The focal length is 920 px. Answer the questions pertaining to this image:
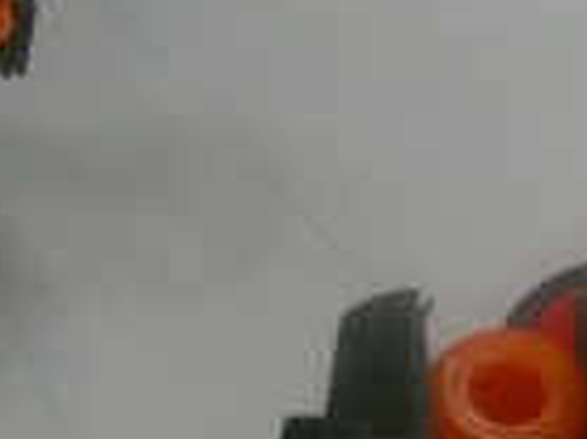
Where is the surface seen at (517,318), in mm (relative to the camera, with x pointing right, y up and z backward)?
(56, -25, -223)

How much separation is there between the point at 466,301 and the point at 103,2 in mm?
275

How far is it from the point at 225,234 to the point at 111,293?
0.040m

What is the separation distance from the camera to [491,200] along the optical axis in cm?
28.5

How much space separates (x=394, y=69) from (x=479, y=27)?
46 millimetres

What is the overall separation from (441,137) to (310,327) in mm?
100

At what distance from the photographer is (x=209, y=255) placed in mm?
288

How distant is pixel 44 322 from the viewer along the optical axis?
0.904 feet

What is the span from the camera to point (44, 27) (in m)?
0.446

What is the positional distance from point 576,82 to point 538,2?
7.0 centimetres

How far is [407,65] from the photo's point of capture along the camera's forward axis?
365mm

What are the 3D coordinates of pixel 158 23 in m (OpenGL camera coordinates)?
(-0.058, 0.086, -0.431)

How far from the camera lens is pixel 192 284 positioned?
27.8 centimetres

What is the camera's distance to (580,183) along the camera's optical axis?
284mm

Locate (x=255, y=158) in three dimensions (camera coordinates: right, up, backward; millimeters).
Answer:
(-12, 21, -328)

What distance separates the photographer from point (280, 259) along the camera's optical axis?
280 mm

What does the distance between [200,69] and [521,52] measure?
5.09 inches

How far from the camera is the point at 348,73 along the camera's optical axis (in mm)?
368
